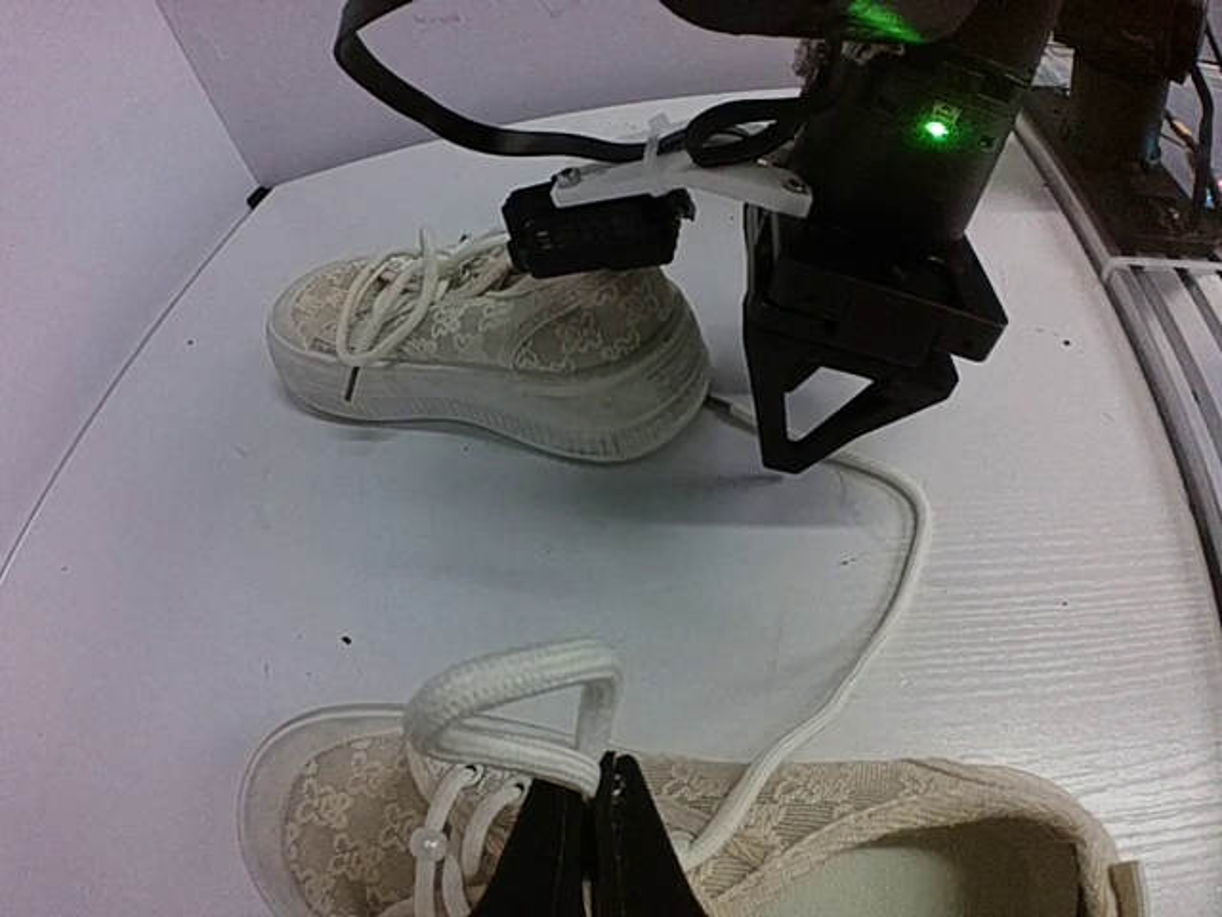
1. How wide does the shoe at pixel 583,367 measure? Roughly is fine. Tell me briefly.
77 mm wide.
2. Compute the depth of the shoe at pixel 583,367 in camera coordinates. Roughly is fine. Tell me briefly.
Somewhere near 235 mm.
